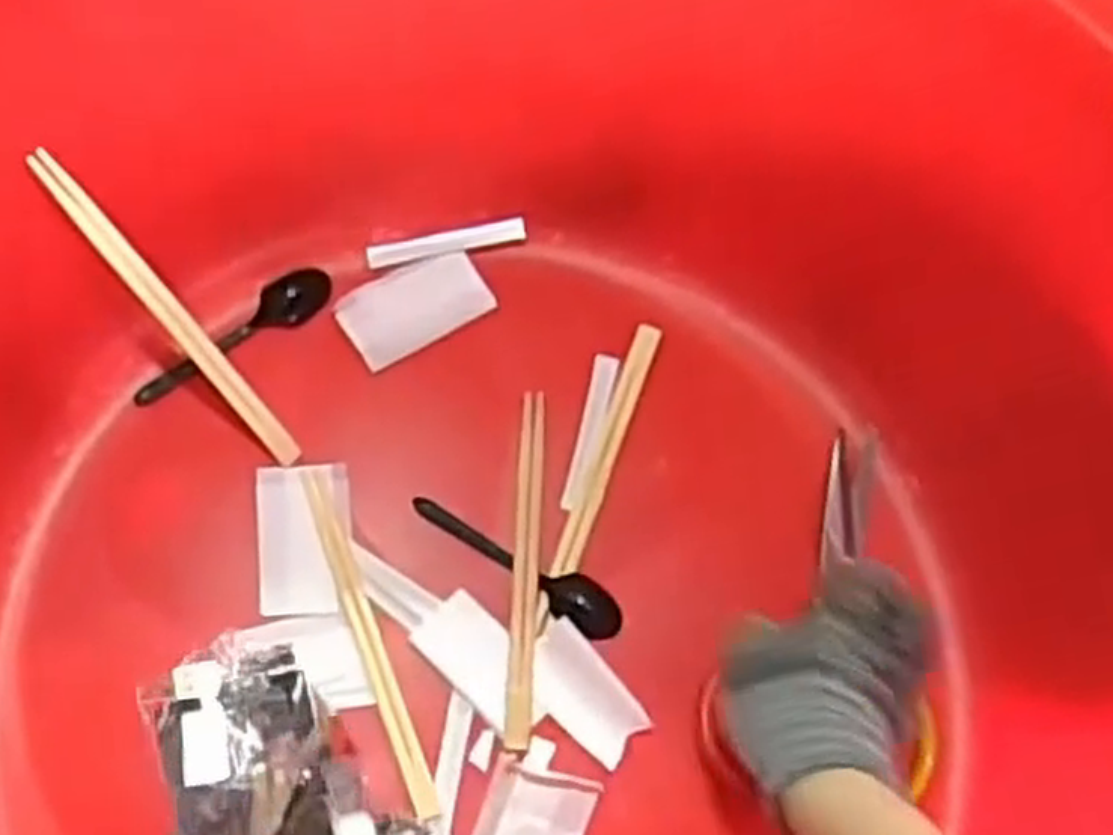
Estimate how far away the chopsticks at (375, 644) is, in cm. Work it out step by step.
Edges: (308, 467), (432, 821)
Real span ≈ 19.3 cm
Span in the image = √((432 - 308)² + (821 - 467)²) = 375 px
Focal length ≈ 1190 px
Distance from the camera = focal length × real span / span in the image = 1190 × 19.3 / 375 = 61.2 cm
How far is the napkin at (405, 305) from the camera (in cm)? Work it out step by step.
Edges: (349, 340), (479, 271)
Real span ≈ 8.2 cm
Span in the image = √((479 - 349)² + (340 - 271)²) = 147 px
Distance from the camera = focal length × real span / span in the image = 1190 × 8.2 / 147 = 66.4 cm
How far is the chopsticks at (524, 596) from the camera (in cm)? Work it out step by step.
Edges: (537, 391), (517, 756)
Real span ≈ 19.3 cm
Span in the image = √((537 - 517)² + (756 - 391)²) = 366 px
Distance from the camera = focal length × real span / span in the image = 1190 × 19.3 / 366 = 62.8 cm
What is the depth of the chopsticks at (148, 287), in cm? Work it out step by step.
Edges: (32, 151), (298, 463)
Real span ≈ 20.1 cm
Span in the image = √((298 - 32)² + (463 - 151)²) = 410 px
Distance from the camera = focal length × real span / span in the image = 1190 × 20.1 / 410 = 58.3 cm
